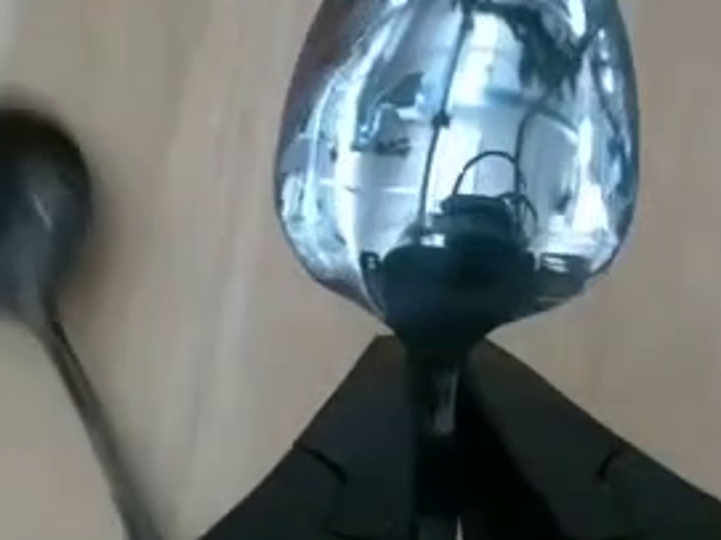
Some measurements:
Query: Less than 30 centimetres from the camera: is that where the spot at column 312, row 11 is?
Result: Yep.
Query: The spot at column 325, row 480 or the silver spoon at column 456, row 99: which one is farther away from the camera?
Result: The silver spoon at column 456, row 99.
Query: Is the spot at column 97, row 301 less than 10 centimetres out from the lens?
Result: Nope.
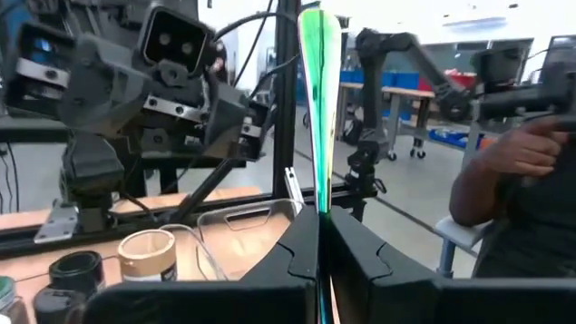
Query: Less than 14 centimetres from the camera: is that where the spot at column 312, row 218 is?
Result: Yep.
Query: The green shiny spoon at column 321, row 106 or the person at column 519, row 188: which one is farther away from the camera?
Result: The person.
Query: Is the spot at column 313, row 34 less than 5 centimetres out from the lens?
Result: Nope.
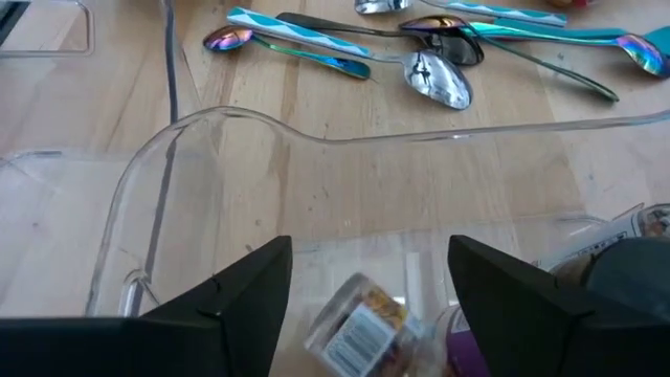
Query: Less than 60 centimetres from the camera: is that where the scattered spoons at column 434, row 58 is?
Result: Yep.
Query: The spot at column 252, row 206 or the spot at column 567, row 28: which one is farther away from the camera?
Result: The spot at column 567, row 28.
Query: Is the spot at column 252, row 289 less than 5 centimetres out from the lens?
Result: Nope.
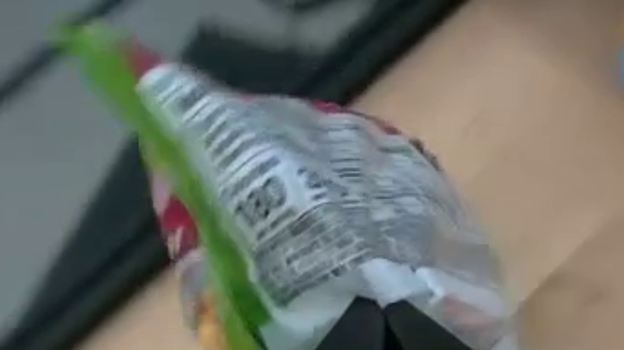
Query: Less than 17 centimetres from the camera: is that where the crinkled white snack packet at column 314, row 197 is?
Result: Yep.
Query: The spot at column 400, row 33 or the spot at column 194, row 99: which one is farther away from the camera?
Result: The spot at column 400, row 33.
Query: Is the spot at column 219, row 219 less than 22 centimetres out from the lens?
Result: Yep.
